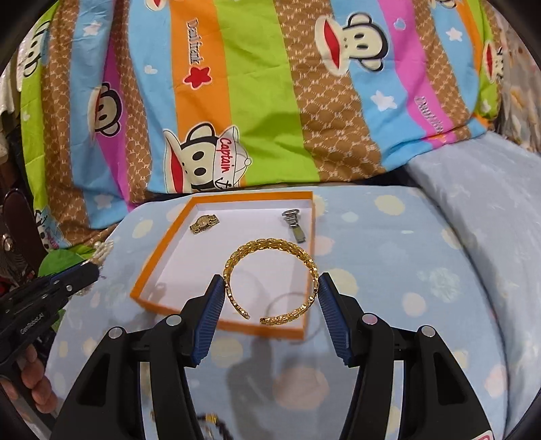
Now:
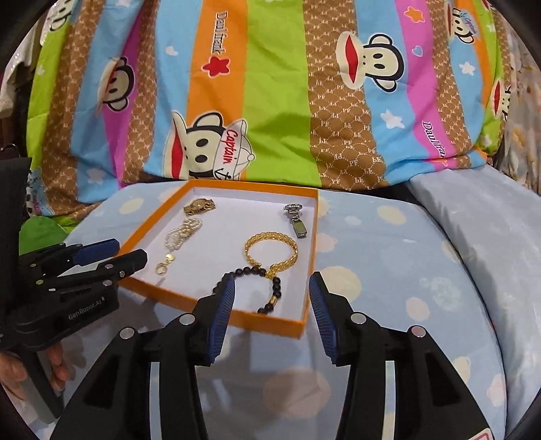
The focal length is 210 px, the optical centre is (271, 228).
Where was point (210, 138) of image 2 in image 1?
[205, 149]
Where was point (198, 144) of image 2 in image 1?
[194, 158]
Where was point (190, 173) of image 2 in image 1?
[192, 186]
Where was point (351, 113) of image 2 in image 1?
[340, 102]
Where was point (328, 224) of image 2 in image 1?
[326, 224]
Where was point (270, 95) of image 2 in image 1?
[256, 97]
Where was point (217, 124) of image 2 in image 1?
[209, 134]
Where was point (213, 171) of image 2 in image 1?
[213, 181]
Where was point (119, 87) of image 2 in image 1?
[108, 113]
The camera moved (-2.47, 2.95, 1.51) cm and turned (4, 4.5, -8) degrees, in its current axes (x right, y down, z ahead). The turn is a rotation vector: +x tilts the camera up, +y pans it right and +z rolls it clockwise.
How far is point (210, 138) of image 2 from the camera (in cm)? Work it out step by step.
In image 1: (205, 149)
Lens distortion: too large to triangulate
Depth by eye ≈ 41.4 cm
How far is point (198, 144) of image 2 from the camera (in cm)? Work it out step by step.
In image 1: (194, 158)
Lens distortion: too large to triangulate
Depth by eye ≈ 40.4 cm
